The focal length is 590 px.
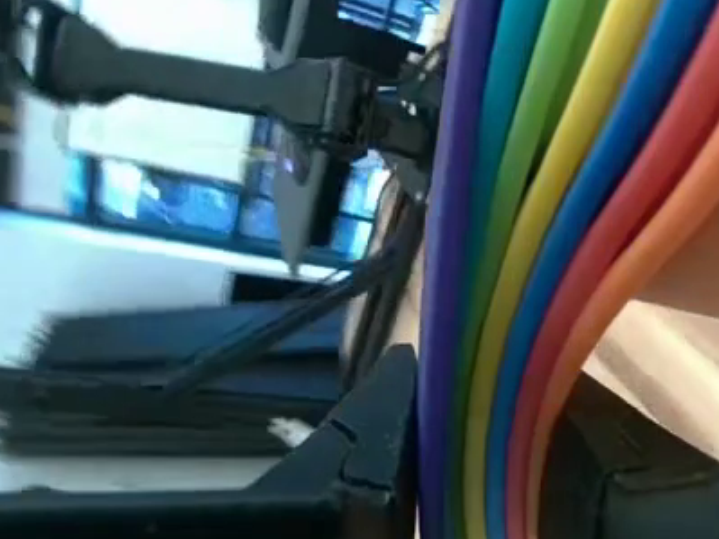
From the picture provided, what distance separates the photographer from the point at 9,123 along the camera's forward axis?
10.333 feet

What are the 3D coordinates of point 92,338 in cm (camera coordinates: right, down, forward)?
(-138.3, 35.7, 315.8)

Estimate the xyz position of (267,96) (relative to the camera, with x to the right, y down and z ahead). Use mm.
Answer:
(-86, -165, 564)

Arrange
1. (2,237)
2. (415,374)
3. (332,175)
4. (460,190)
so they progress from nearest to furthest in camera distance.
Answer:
(460,190) < (415,374) < (332,175) < (2,237)

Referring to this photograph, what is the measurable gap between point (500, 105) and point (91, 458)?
3460 mm

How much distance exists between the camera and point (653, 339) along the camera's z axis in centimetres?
29.4

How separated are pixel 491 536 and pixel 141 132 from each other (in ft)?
10.857

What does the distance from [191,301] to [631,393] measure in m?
3.562

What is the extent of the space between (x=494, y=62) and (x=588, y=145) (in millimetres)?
13

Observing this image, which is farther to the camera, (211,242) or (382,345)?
(211,242)

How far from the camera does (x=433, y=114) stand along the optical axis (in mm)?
598

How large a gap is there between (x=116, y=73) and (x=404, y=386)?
1.890 ft

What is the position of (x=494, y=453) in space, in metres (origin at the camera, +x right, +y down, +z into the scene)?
(0.018, 0.024, 0.076)

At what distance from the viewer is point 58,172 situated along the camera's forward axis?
329.1 centimetres

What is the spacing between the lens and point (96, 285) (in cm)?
354.0

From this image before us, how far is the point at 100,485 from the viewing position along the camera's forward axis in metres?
3.066

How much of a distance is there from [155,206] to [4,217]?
0.815 m

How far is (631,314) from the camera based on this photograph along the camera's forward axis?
1.027ft

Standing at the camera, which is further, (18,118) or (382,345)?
(18,118)

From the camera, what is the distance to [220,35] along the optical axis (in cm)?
293.5

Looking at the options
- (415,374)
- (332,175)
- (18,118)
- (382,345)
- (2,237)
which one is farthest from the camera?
(2,237)

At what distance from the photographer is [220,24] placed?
2.912 m
